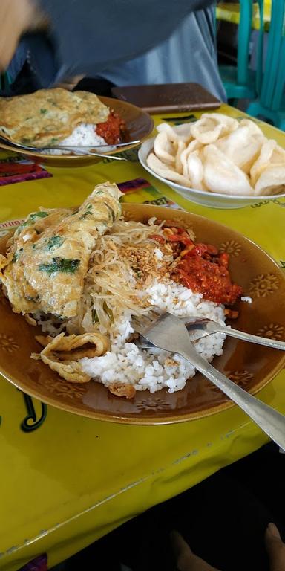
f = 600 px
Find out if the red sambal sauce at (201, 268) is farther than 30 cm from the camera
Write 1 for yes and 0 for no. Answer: 1
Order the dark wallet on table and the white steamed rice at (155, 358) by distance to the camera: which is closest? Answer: The white steamed rice
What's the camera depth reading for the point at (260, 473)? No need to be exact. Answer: Roughly 64 cm
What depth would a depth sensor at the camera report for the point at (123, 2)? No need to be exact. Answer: Roughly 79 cm
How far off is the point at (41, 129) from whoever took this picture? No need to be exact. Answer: Roughly 78 cm
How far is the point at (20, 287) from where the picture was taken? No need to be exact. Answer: Roughly 51 cm
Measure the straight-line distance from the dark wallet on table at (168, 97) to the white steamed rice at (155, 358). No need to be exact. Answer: Roughly 57 cm
